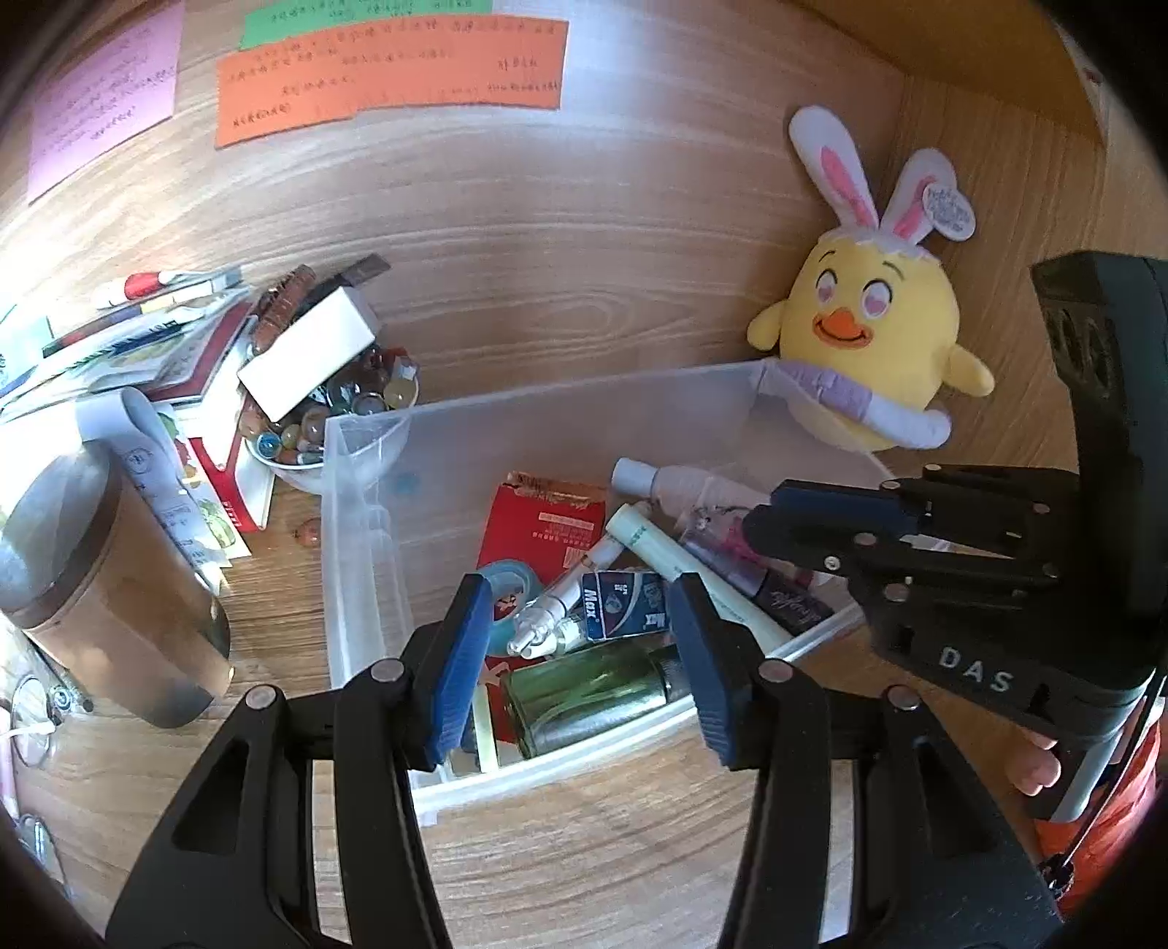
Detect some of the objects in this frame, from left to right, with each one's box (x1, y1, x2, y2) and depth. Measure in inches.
- white box: [239, 288, 379, 420], 7.3 in
- white bowl: [243, 387, 418, 496], 7.9 in
- clear plastic bin: [322, 360, 889, 813], 8.8 in
- blue tape roll: [476, 560, 543, 656], 7.1 in
- green glass bottle: [500, 638, 689, 758], 5.5 in
- small dark blue box: [581, 570, 669, 642], 6.7 in
- light green tube: [606, 504, 792, 655], 7.7 in
- yellow plush toy: [747, 107, 994, 450], 10.0 in

